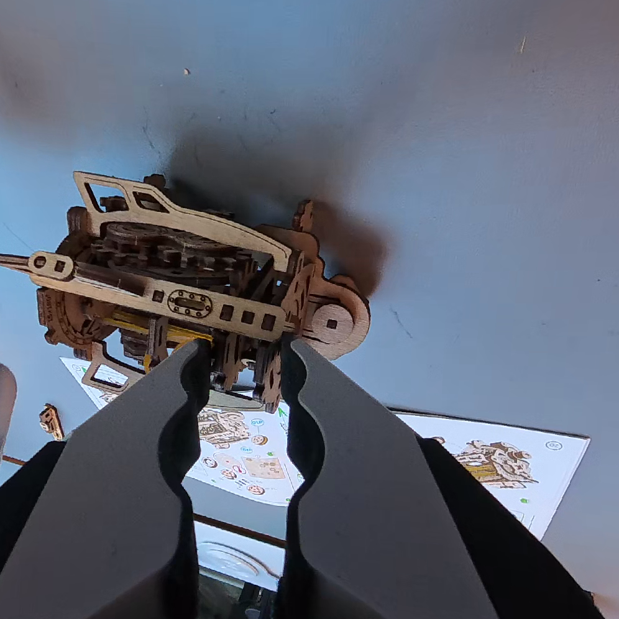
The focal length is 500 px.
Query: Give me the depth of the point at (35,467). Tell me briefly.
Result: It's about 0.080 m away.
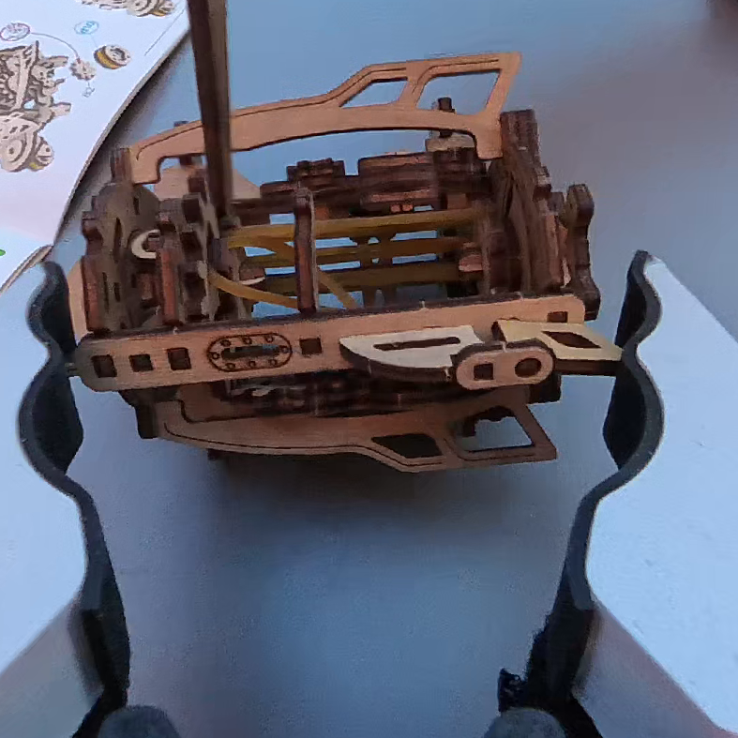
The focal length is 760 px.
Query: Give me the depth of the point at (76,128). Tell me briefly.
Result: It's about 0.219 m away.
